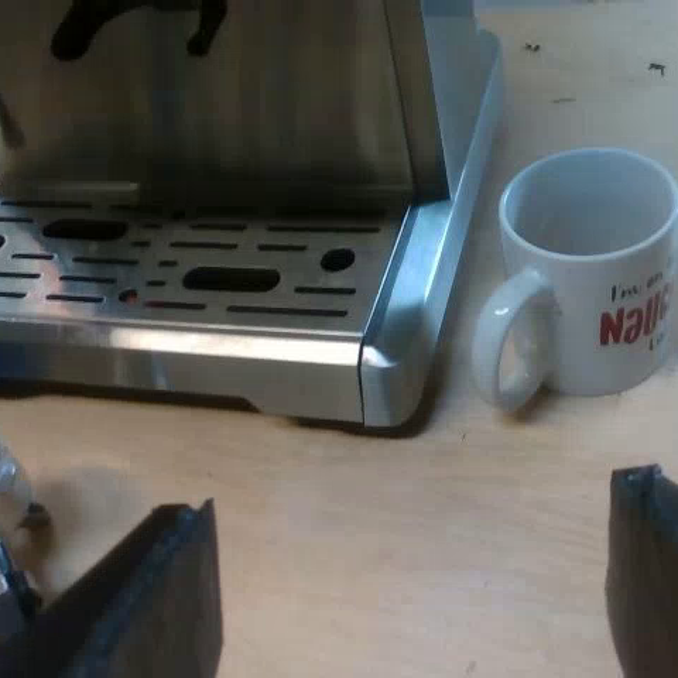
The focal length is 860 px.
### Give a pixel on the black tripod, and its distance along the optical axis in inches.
I don't see a black tripod.

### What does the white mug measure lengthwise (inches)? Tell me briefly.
The actual length of the white mug is close to 4.8 inches.

